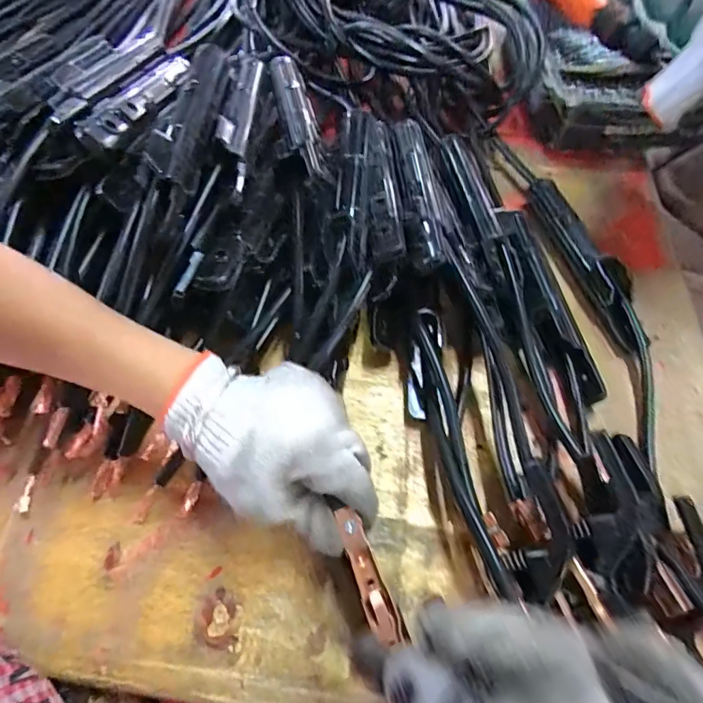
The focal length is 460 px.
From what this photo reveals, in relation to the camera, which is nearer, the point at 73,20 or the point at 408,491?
the point at 408,491

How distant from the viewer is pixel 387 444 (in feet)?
1.137

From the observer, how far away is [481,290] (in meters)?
0.342

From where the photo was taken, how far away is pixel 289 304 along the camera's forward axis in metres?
0.380

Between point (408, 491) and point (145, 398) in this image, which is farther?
point (408, 491)

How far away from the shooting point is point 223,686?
27.1cm

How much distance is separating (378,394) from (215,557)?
6.46 inches

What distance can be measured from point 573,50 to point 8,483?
782 mm

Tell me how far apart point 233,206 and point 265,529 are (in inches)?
8.86

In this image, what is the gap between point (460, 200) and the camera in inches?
15.72

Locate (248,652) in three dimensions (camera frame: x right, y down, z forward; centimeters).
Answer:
(-6.3, 18.3, 28.0)

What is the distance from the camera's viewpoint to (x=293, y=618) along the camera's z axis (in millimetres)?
289

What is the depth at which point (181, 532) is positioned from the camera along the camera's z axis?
315 mm

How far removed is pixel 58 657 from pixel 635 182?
2.043 feet

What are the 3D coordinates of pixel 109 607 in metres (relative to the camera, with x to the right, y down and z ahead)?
(-0.153, 0.162, 0.291)

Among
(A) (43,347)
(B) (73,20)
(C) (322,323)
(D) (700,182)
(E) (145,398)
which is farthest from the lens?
(B) (73,20)

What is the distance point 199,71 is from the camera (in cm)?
35.3

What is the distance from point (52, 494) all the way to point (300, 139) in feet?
1.021

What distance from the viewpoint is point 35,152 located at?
12.57 inches

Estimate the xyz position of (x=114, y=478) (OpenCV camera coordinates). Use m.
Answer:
(-0.170, 0.091, 0.330)

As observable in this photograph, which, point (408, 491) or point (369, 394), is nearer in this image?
point (408, 491)

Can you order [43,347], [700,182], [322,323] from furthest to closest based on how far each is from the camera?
[700,182] → [322,323] → [43,347]

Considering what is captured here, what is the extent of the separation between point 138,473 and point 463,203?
33.7 cm
